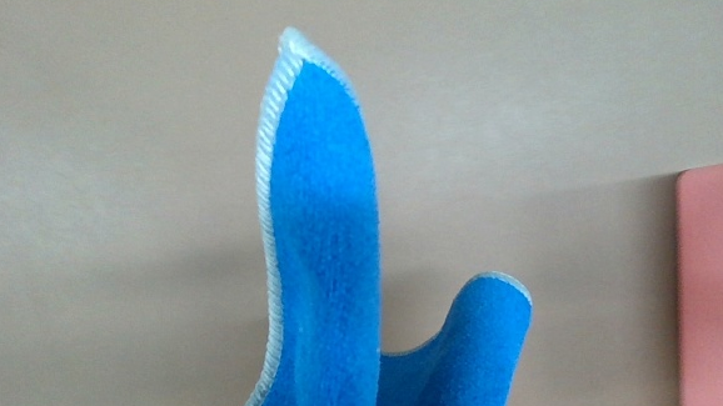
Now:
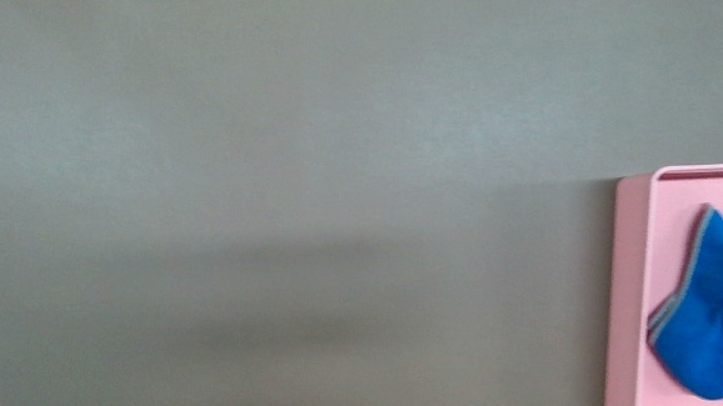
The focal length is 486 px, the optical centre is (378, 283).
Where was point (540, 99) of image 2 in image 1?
[571, 81]
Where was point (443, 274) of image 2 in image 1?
hidden
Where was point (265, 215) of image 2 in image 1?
[233, 261]
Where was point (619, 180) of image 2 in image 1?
[682, 174]
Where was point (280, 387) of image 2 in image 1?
out of view
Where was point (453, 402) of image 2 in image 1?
out of view
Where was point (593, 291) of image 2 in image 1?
[656, 317]
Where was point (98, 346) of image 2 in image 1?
out of view
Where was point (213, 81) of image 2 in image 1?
[147, 96]
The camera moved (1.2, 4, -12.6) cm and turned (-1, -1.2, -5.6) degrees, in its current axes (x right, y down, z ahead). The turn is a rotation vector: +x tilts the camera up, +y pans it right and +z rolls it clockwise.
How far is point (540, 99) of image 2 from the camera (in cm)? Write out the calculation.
Match in image 1: (571, 81)
Lens distortion: small
Without the rotation = (571, 81) rotated by (1, 1.2, 5.6) degrees = (604, 90)
Parallax in x = 604 − 540 = 64 px
Pixels from centre = 604 − 378 = 226 px
Depth = (focal length × move right − pixels from centre × move ahead) ÷ parallax = (486 × 1.2 − 226 × (-12.6)) ÷ 64 = (583.2 − (-2847.6)) ÷ 64 = 3430.8 ÷ 64 = 53.6 cm
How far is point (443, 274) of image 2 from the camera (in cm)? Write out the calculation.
Match in image 1: hidden, so can't triangulate
Depth by eye ≈ 58.4 cm
